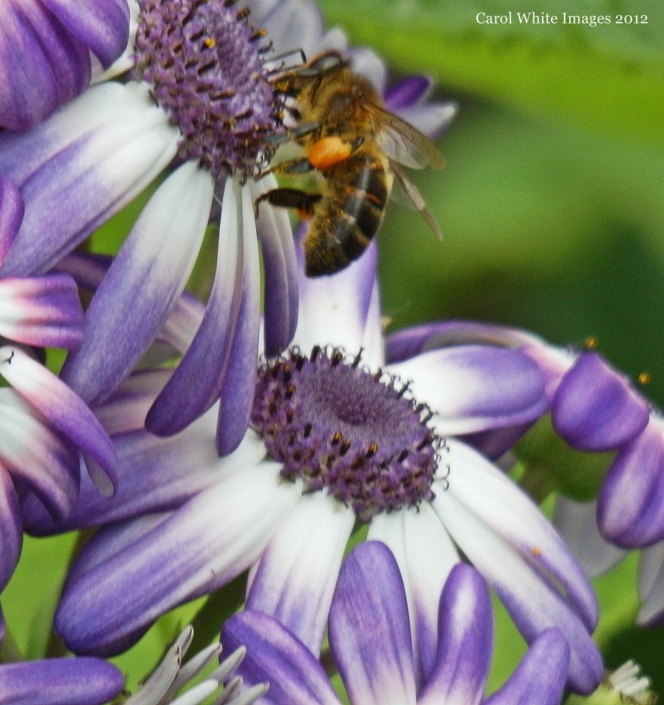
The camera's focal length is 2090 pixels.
Is the separation between the honeybee and the camera under 310 mm? -> yes
Where along the depth axis is the daisy-like flower at pixel (327, 488), counting from the camera? (Unit: mm) Number only. -> 124
What is the depth value of the narrow purple petal at pixel (242, 343)? (Unit: mm) Number only. -> 115
Range to the point at (338, 408)? (Unit: mm) Number only. -> 129
is the point at (472, 18) further away than 220 mm from cam -> no
